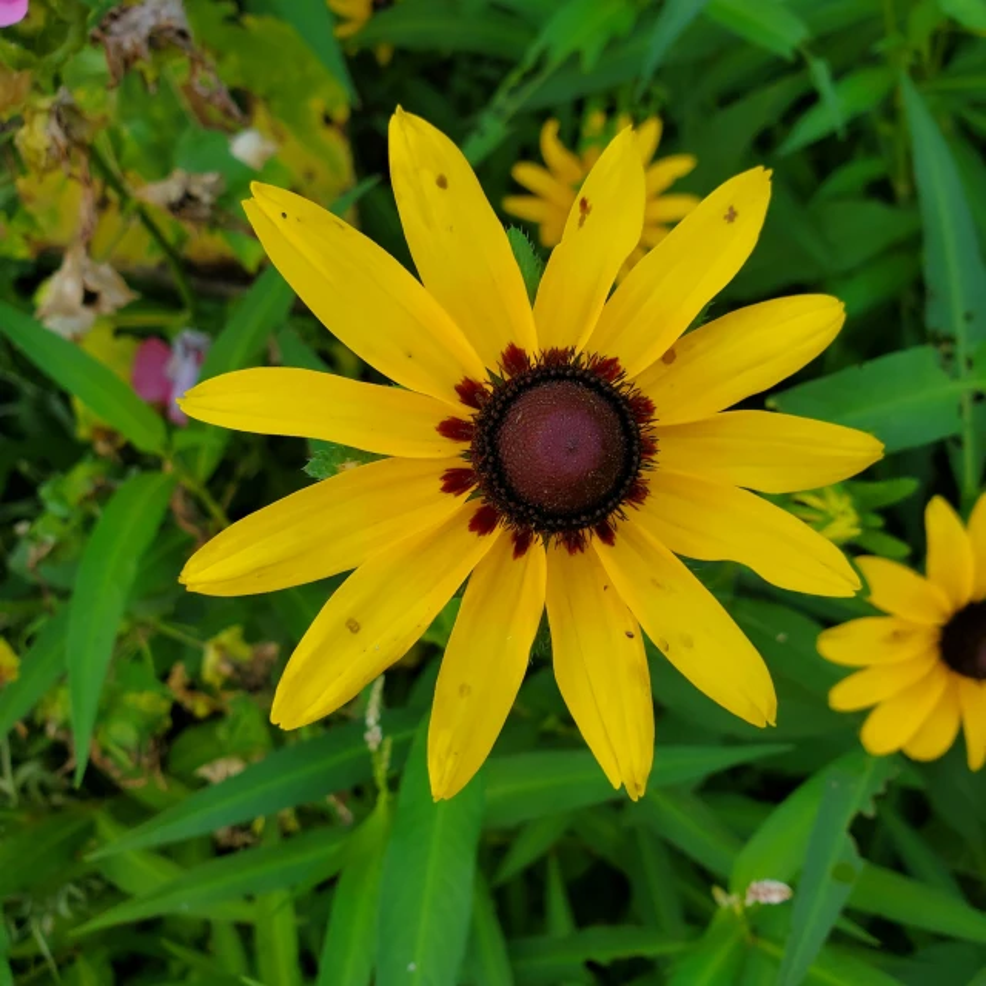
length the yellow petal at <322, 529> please Probably 4 centimetres.
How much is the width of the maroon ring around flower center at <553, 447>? Somewhere near 3 centimetres.
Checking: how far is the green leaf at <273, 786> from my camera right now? Looks like 22 centimetres.
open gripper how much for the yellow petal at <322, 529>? Best guess: 1 centimetre.
